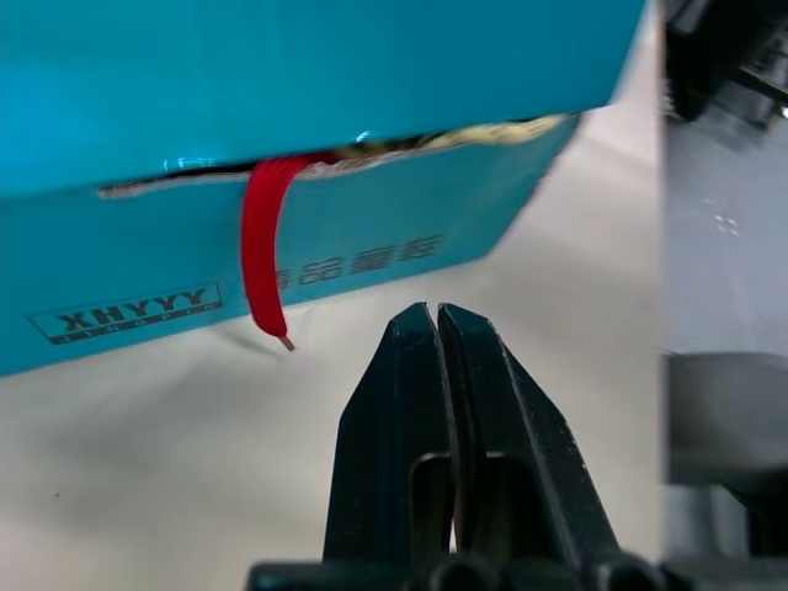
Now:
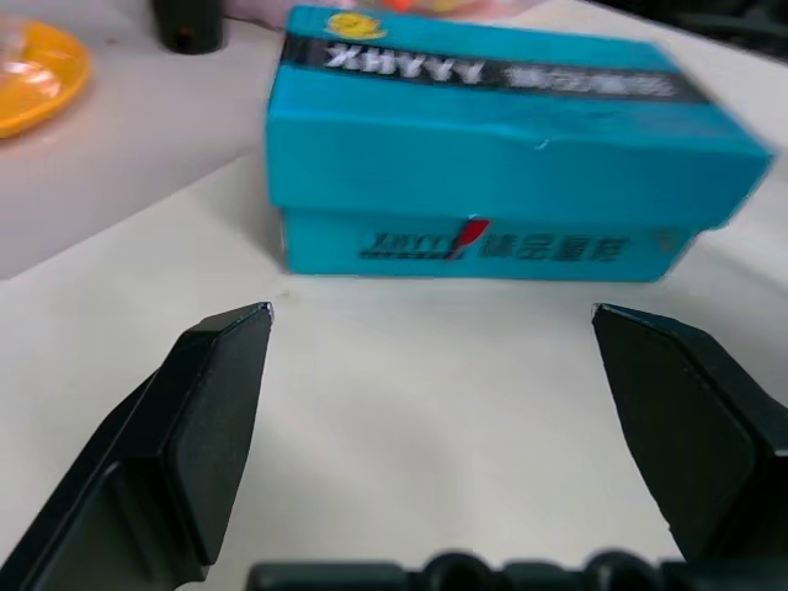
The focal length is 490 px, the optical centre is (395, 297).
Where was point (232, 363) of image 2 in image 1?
on the gripper
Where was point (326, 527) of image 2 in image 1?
out of view
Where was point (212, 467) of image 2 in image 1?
on the gripper
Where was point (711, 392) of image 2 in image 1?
on the gripper
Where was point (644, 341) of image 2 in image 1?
on the gripper
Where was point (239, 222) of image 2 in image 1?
out of view
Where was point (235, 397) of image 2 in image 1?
on the gripper
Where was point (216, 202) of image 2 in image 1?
out of view
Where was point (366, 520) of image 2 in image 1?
out of view
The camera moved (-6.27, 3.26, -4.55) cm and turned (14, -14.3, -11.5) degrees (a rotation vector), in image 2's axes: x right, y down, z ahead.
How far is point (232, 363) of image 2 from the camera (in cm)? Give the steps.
Match in image 1: it moves with the camera, so can't triangulate
Depth by eye: about 7.8 cm
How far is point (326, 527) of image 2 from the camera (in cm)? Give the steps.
Match in image 1: out of view, so can't triangulate
Depth by eye: about 15.0 cm
